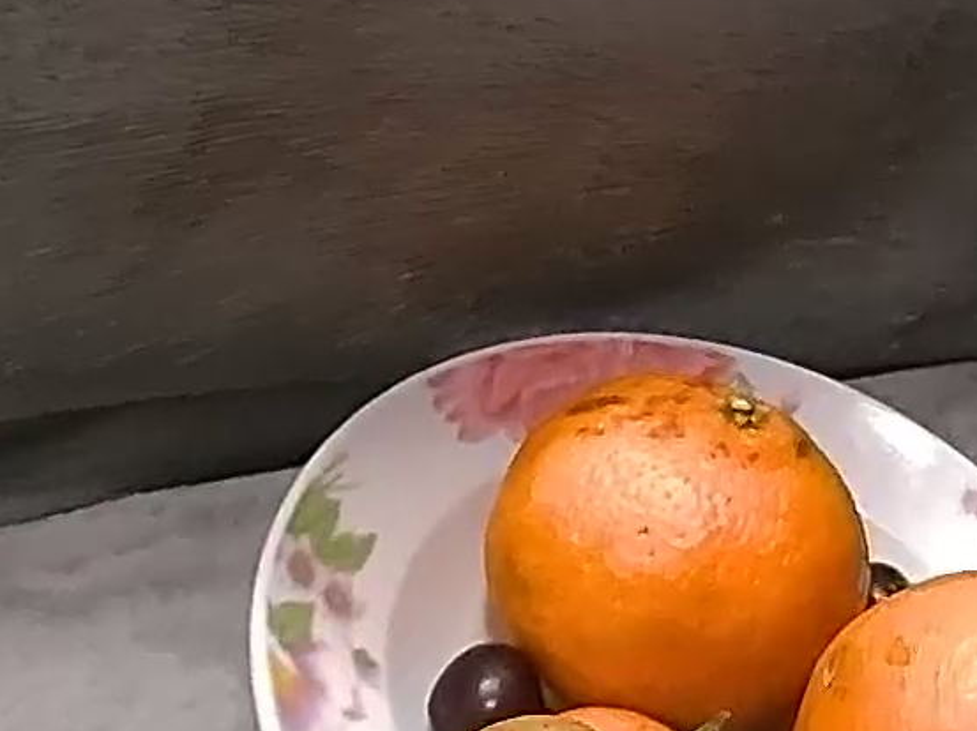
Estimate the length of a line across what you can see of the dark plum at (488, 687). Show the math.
Actual size ≈ 2.0 cm
Edge pixels: (428, 715), (535, 667)
Apparent size = sqrt((535 - 428)^2 + (715 - 667)^2) = 117 px
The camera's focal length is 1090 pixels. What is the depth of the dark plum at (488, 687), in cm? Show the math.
Depth = focal length * actual size / apparent size = 1090 * 2.0 / 117 = 18.6 cm
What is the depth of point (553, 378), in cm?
24.9
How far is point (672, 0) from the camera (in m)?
0.20
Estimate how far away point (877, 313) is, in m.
0.31
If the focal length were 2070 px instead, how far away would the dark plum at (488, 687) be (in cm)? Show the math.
Depth = focal length * actual size / apparent size = 2070 * 2.0 / 117 = 35.4 cm
